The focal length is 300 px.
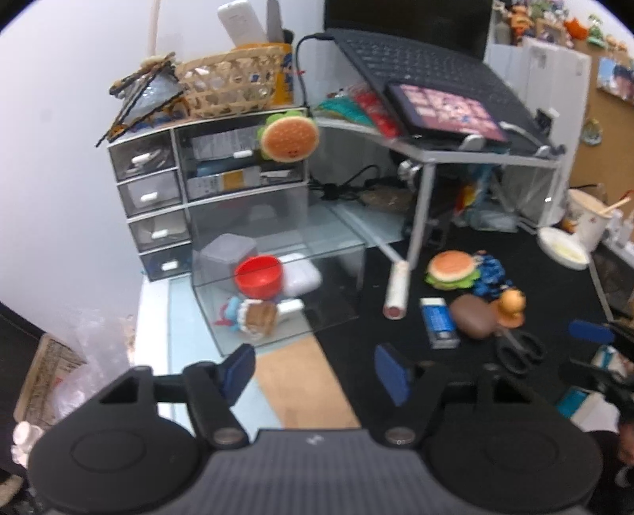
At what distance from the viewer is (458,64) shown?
33.7 cm

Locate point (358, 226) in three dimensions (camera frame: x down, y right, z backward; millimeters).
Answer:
(-83, 68, -436)

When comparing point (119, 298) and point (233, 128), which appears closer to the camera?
point (233, 128)

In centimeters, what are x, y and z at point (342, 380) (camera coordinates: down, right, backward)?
(8.2, 2.4, -23.2)

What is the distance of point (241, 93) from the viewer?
238mm

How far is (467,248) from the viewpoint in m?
0.384

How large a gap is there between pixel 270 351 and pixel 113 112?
0.403 m

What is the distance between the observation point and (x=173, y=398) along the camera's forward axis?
8.0cm

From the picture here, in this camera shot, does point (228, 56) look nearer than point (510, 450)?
No

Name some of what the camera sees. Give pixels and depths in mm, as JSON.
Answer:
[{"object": "open drawer", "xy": [277, 285], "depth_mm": 223}]

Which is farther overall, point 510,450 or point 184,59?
point 184,59

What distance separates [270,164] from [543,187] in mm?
480

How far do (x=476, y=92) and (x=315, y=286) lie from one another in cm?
37.1

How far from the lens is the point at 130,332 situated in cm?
46.5

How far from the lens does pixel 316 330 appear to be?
275mm

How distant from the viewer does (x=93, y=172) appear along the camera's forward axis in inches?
13.38

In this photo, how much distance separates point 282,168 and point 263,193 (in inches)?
1.43

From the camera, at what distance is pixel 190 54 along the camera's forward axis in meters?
0.301
